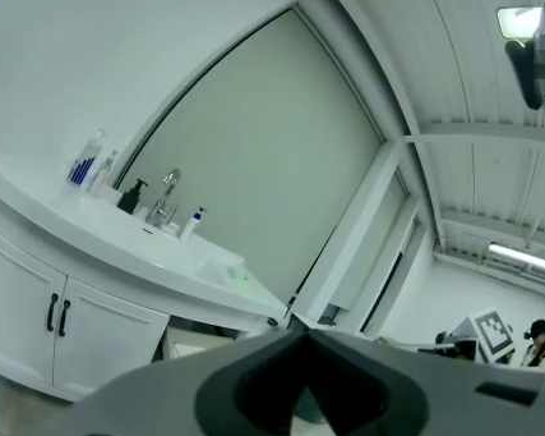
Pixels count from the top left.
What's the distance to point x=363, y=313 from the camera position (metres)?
2.040 m.

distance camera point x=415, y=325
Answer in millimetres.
2940 mm.

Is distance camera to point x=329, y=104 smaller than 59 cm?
No.

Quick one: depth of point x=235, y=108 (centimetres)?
111.6 cm.

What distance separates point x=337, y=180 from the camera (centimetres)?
164.3 cm.

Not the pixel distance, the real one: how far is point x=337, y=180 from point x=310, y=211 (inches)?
15.6 in.

